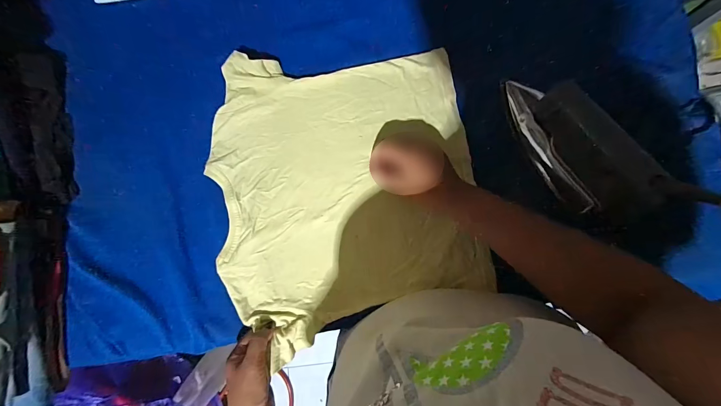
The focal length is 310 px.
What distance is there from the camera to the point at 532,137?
1.383 ft

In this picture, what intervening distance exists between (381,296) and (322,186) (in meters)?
0.167

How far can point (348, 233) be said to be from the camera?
42.5 centimetres

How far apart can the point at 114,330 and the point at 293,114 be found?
15.79 inches

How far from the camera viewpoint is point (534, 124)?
1.373ft

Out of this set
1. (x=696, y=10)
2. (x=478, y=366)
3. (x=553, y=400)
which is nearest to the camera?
(x=553, y=400)

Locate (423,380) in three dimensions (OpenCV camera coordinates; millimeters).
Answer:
(40, 114, 202)

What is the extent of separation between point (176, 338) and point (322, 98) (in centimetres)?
39.6

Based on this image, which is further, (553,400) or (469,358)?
(469,358)

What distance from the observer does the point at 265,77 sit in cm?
44.0

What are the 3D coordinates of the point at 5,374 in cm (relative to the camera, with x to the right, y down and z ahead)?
(-44.3, 21.4, 39.1)

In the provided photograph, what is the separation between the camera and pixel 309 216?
0.432 metres

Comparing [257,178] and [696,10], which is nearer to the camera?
[257,178]

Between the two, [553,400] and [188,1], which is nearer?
[553,400]

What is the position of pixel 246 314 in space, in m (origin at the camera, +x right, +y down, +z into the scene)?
(-0.155, 0.152, 0.428)

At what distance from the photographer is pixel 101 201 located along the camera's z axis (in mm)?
472

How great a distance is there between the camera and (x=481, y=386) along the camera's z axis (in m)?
0.174

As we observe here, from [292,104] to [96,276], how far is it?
378 mm

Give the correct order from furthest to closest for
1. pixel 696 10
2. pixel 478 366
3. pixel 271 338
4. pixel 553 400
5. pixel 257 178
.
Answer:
pixel 696 10
pixel 257 178
pixel 271 338
pixel 478 366
pixel 553 400

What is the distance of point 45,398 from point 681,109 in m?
0.912

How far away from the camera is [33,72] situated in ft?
1.508

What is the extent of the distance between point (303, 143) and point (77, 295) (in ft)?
1.321

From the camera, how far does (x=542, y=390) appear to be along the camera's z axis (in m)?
0.161
